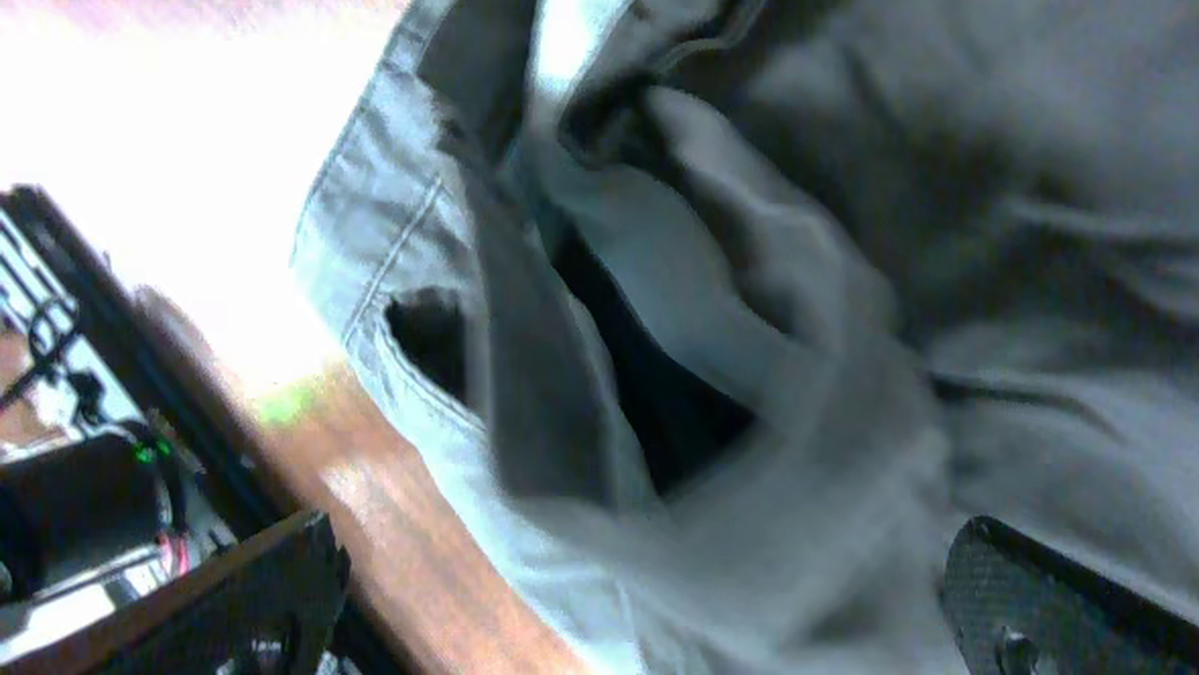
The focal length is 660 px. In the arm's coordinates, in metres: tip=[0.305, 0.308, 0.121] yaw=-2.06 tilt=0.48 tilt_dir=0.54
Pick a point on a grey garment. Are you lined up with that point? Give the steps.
Grey garment: pixel (815, 177)
Where the gripper would land: (812, 348)
Gap right in the image ≈ -0.001 m
Gap up in the image ≈ 0.054 m
Image right, in the arm's axes = (cos(yaw), sin(yaw)) = (cos(-2.06), sin(-2.06)) = (-0.470, -0.883)
Image up, in the arm's axes = (-sin(yaw), cos(yaw)) = (0.883, -0.470)
Move = gap right * image right + gap up * image up = -0.001 * (-0.470, -0.883) + 0.054 * (0.883, -0.470) = (0.048, -0.024) m
New position = tip + move = (0.305, 0.308) + (0.048, -0.024) = (0.353, 0.284) m
Distance to move = sqrt(0.048^2 + (-0.024)^2) = 0.054 m
Lined up (within 0.02 m)? 0.054 >= 0.02, so no
